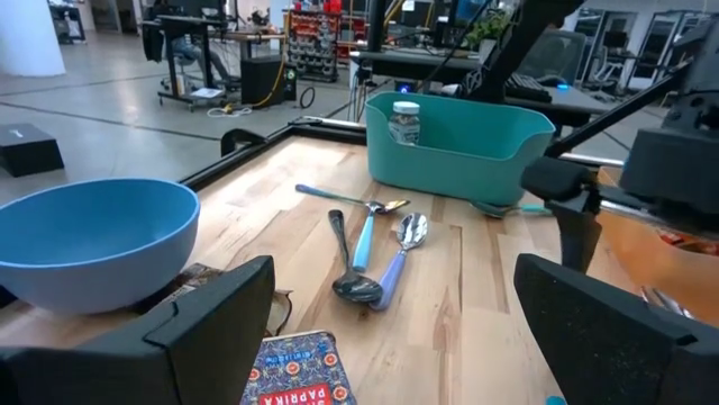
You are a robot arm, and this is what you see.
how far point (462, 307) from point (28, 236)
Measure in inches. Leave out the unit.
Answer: 14.4
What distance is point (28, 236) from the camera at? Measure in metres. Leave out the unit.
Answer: 0.288
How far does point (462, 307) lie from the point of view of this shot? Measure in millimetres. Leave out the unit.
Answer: 330
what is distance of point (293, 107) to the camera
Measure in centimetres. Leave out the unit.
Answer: 453.3
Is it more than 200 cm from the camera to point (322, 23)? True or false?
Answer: true
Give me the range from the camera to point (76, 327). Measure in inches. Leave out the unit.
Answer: 10.8
